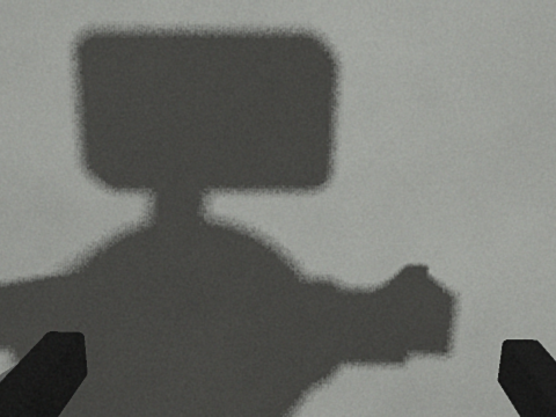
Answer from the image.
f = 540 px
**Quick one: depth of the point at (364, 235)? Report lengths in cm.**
15.5 centimetres

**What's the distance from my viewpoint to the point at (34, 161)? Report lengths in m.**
0.151 metres

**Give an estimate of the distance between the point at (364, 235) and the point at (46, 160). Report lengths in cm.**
9.0 centimetres

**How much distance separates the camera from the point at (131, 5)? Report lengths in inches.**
5.4 inches

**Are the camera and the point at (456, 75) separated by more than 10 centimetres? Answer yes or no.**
Yes

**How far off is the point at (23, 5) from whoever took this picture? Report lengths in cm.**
13.9 centimetres

